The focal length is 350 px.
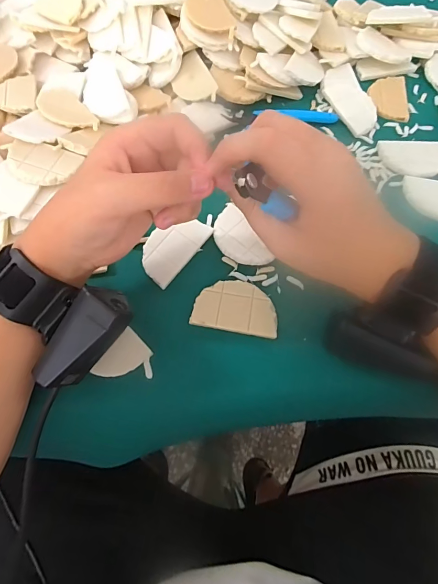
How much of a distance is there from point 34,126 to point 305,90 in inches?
11.66

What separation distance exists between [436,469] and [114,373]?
41.5cm

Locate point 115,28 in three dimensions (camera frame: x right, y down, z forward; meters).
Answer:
(-0.117, -0.296, 0.351)

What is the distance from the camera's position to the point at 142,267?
0.303 metres

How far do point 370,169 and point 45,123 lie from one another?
327 mm

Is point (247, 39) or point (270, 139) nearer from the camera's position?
point (270, 139)

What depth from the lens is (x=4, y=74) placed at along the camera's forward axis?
1.191ft

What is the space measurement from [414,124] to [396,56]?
0.303 feet

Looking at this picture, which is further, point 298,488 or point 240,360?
point 298,488

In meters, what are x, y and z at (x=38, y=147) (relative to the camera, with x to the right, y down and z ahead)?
(-0.167, -0.136, 0.305)

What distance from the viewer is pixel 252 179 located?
0.161 meters

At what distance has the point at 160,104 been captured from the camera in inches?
13.84

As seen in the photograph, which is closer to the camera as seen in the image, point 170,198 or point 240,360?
point 170,198

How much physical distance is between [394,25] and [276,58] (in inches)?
6.64

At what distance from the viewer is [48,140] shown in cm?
31.0

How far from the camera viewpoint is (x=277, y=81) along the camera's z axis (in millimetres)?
358

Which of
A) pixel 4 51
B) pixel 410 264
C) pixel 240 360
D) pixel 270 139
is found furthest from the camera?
pixel 4 51

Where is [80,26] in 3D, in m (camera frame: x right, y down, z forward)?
(-0.162, -0.310, 0.365)

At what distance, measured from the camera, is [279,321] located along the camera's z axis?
0.291m

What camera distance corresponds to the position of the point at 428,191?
0.334 metres

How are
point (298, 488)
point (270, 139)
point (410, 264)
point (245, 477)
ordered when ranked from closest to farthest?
point (270, 139) < point (410, 264) < point (298, 488) < point (245, 477)

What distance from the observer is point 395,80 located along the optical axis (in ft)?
1.255

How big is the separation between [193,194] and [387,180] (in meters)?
0.240
